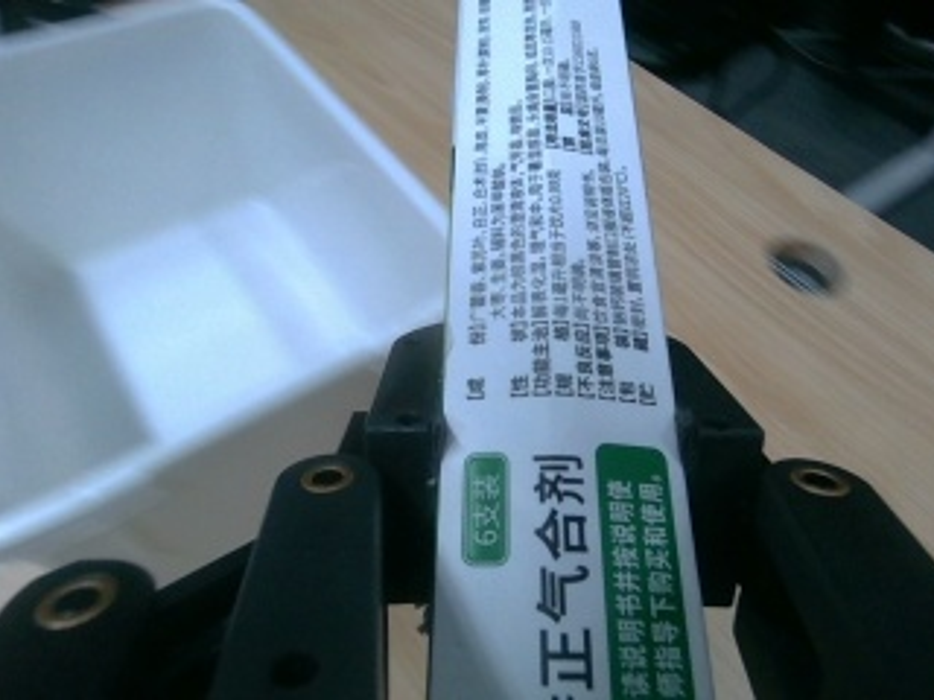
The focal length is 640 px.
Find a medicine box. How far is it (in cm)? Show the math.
Position in the image: (541, 293)
Opposite edges: (445, 350), (666, 350)
Size in pixels = 666 - 445 = 221 px
Physical size: about 2.9 cm
Depth = focal length * physical size / size in pixels = 640 * 2.9 / 221 = 8.4 cm
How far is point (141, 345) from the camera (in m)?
0.35
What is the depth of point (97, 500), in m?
0.18
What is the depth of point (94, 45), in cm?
29.4
